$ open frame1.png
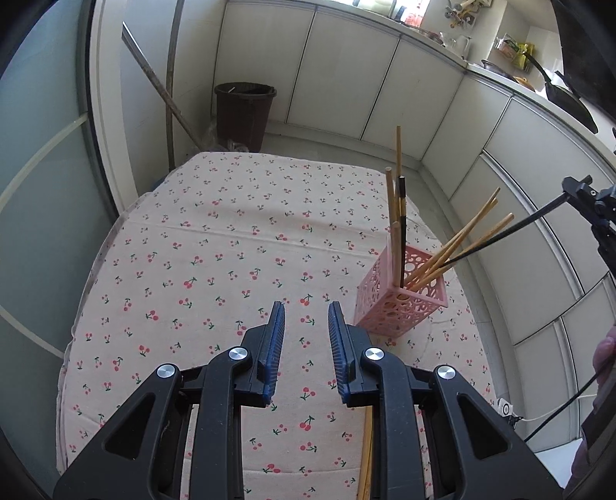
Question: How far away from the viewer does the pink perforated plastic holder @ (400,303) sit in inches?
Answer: About 9.3 inches.

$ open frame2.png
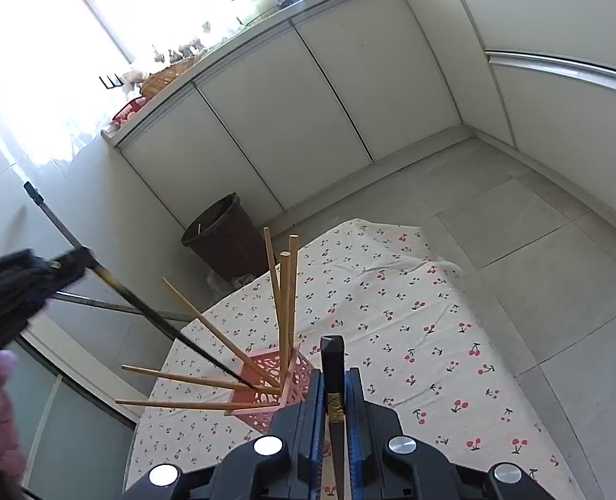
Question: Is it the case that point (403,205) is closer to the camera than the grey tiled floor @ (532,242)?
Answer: no

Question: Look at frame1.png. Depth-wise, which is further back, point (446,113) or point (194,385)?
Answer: Looks like point (446,113).

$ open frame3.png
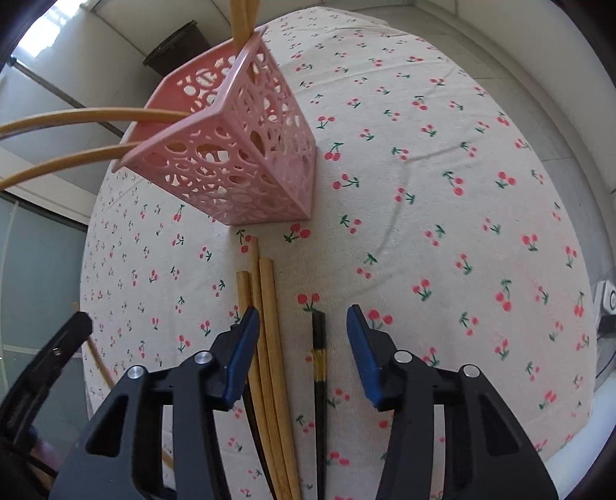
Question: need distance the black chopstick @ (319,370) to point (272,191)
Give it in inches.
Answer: 4.1 inches

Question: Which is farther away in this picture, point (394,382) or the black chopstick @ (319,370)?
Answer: The black chopstick @ (319,370), by depth.

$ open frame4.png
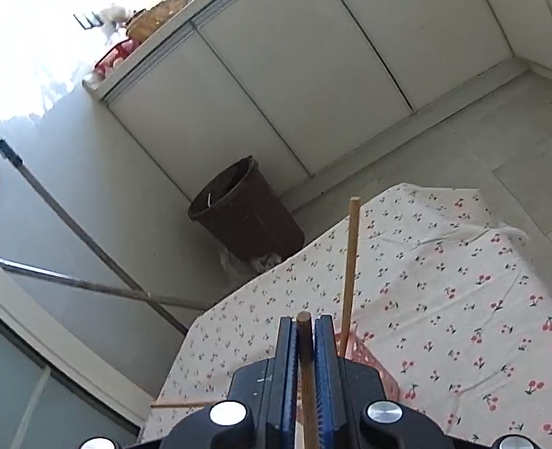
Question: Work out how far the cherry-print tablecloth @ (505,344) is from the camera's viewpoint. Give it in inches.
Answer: Estimated at 13.8 inches.

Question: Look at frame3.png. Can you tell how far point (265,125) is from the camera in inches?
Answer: 3.7 inches from the camera.

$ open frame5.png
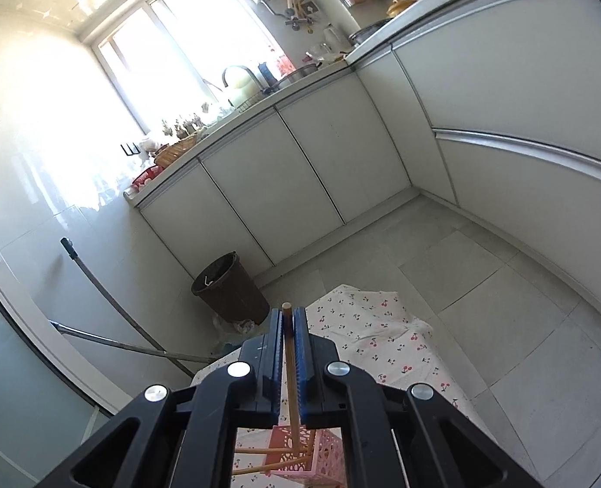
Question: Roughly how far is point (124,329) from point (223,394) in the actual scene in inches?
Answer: It comes to 35.3 inches.

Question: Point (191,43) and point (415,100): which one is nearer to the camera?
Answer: point (415,100)

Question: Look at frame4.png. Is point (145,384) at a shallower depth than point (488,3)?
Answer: yes

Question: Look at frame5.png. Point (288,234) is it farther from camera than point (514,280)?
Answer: yes

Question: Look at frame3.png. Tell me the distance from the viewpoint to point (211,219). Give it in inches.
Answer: I'd say 7.4 inches.

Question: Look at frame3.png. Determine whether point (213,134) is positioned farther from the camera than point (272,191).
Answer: no

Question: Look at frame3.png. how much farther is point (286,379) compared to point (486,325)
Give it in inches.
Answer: That's about 1.3 inches.

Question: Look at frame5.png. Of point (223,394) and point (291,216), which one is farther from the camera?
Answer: Point (291,216), by depth.

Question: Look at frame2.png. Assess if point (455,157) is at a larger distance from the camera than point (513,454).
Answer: yes

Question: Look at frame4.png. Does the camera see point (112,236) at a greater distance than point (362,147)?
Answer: no

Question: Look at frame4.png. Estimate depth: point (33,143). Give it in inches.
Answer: Close to 37.4 inches.

